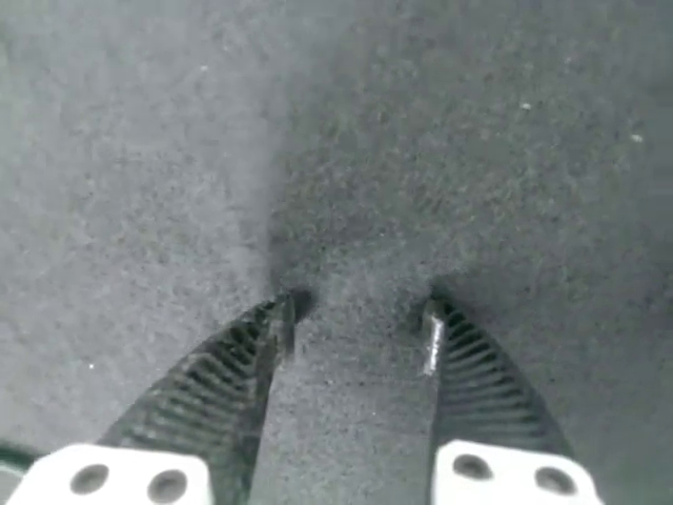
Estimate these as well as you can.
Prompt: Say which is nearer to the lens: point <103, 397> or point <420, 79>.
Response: point <420, 79>

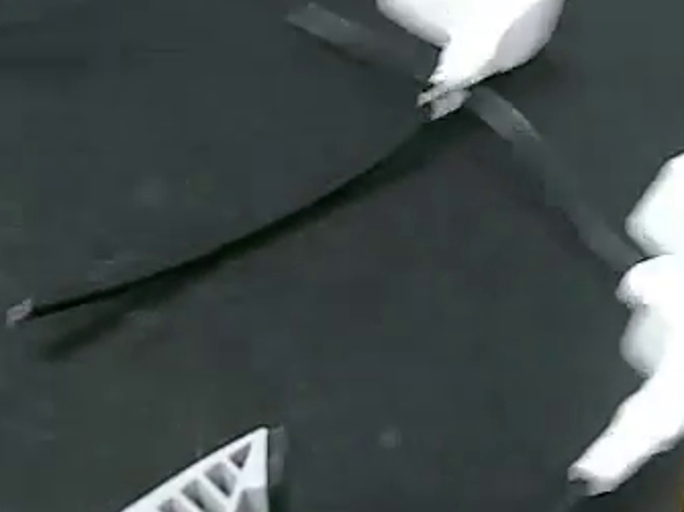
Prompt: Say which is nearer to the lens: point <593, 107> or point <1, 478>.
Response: point <1, 478>

